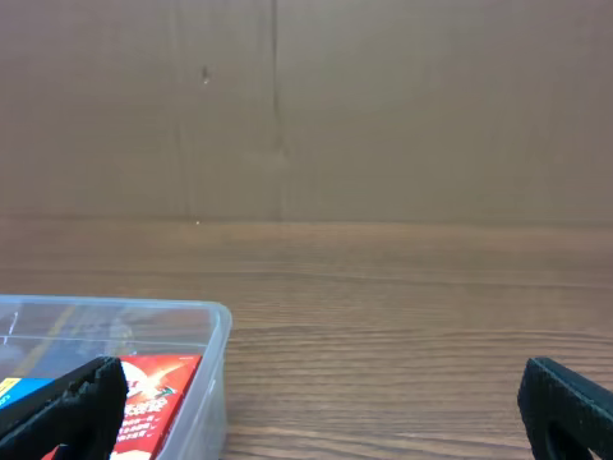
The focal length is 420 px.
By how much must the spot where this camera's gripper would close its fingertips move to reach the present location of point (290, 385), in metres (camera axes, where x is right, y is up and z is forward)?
(-0.015, -0.094, 0.249)

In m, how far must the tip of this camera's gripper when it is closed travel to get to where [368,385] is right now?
0.27

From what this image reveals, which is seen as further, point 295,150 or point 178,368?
point 295,150

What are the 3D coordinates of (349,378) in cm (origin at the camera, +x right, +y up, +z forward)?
(3.6, -12.5, 34.8)

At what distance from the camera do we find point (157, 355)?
0.27m

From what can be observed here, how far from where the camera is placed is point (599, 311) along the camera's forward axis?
415 mm

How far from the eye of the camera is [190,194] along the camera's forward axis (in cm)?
65.7

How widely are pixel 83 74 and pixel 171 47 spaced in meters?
0.14

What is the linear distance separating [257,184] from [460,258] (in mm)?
314

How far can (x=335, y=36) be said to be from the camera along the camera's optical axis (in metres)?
0.55

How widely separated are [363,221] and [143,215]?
1.163 feet

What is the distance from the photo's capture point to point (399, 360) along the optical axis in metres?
0.36

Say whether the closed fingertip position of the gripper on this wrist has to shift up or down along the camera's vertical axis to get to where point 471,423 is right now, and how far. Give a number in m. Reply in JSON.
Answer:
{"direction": "down", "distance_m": 0.109}

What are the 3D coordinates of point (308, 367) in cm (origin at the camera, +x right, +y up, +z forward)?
(0.2, -12.0, 36.2)

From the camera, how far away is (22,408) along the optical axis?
7.0 cm

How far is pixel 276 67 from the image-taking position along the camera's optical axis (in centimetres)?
56.9

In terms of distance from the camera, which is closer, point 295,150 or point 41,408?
point 41,408

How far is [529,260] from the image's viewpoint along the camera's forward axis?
1.691 ft

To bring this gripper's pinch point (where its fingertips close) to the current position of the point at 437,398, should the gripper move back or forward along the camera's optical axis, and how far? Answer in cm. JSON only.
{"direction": "forward", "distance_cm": 23.1}

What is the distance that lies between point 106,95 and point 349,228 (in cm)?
40.4

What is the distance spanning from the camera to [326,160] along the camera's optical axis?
0.61 m

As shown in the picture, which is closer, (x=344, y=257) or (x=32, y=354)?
(x=32, y=354)

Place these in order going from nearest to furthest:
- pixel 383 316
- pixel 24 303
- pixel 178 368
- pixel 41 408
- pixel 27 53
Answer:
pixel 41 408 → pixel 178 368 → pixel 24 303 → pixel 383 316 → pixel 27 53

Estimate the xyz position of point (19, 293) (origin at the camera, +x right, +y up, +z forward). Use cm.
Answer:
(-32.9, -7.3, 48.1)

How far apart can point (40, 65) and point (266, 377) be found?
1.828ft

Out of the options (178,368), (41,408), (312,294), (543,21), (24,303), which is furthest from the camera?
(543,21)

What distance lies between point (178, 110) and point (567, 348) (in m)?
0.56
